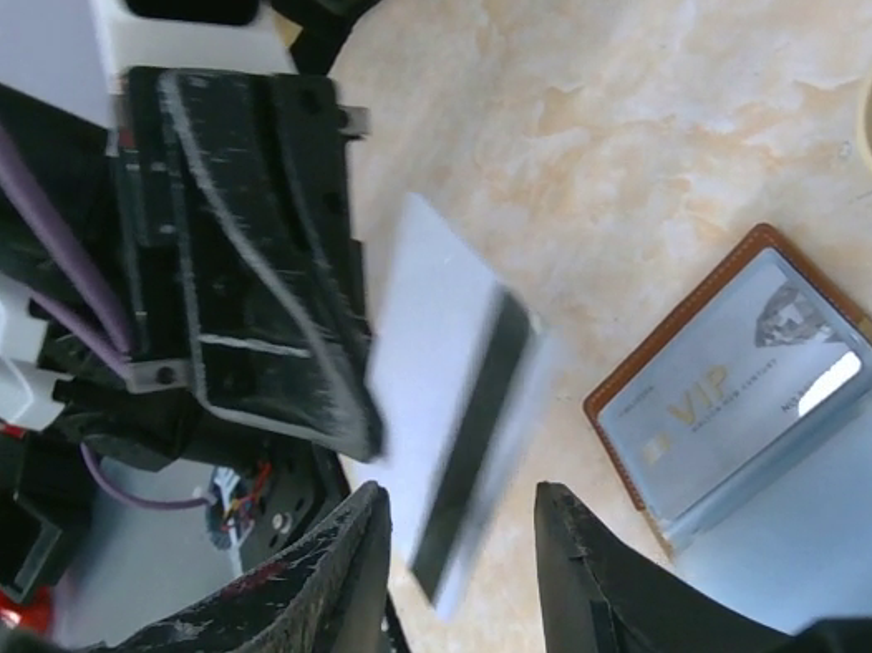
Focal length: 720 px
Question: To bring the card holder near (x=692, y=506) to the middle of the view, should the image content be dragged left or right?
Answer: Left.

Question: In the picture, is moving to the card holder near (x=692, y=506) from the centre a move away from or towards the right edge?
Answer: Towards.

